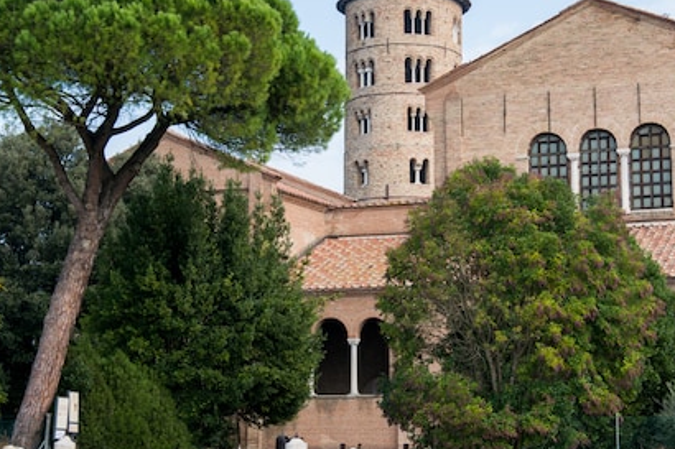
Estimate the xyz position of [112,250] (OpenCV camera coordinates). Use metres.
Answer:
(-5.33, 0.62, 31.63)

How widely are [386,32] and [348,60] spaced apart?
10.2 feet

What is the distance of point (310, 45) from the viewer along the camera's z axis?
3046 centimetres

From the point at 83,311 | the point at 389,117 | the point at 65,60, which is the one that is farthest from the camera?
the point at 389,117

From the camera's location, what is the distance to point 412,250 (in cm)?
2771

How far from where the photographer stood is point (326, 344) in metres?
42.6

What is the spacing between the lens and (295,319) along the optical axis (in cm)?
3100

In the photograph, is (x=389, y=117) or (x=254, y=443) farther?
(x=389, y=117)

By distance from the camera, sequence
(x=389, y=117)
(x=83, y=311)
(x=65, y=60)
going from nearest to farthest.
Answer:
(x=65, y=60) → (x=83, y=311) → (x=389, y=117)

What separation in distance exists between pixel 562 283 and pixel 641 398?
476 cm

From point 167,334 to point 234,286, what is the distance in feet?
6.09

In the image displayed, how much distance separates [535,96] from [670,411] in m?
16.7

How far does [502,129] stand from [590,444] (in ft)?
54.2

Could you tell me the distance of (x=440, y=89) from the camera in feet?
140

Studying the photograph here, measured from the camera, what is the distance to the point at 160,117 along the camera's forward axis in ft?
91.8

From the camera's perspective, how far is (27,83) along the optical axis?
27107 mm

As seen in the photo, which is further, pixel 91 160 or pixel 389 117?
pixel 389 117

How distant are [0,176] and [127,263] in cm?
1046

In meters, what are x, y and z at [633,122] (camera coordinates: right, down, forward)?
(9.06, -3.13, 40.11)

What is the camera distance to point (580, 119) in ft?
134

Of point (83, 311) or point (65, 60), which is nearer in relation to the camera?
point (65, 60)

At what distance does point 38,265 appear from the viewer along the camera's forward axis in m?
38.6

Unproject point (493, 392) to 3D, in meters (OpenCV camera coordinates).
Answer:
(3.15, 3.40, 26.74)
